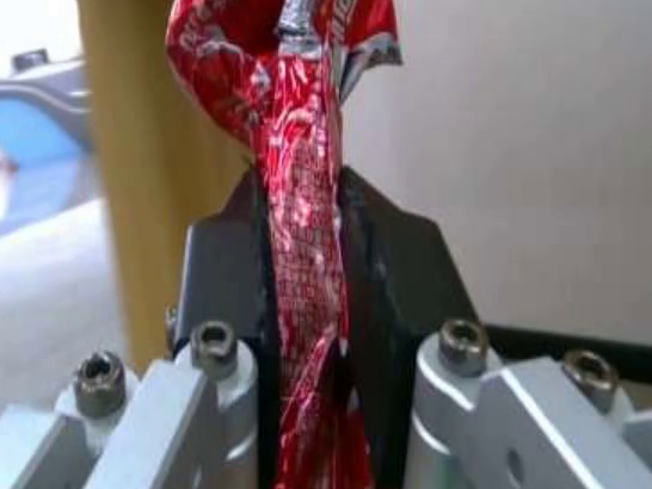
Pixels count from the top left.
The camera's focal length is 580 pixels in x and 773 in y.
How far is the surface at (534, 200) located from the surface at (626, 190)?
a: 9.7 cm b: 20.3 cm c: 14.1 cm d: 6.7 cm

c

Camera distance of the surface at (481, 240)?
a: 114.4 cm b: 56.6 cm

a

What's the camera's distance to the surface at (520, 248)?
a: 72.1 cm b: 169.8 cm c: 110.7 cm d: 47.0 cm

c

What's the depth of the surface at (626, 190) in this frame?
a: 98.8 cm b: 235.7 cm c: 364.0 cm d: 152.6 cm

a

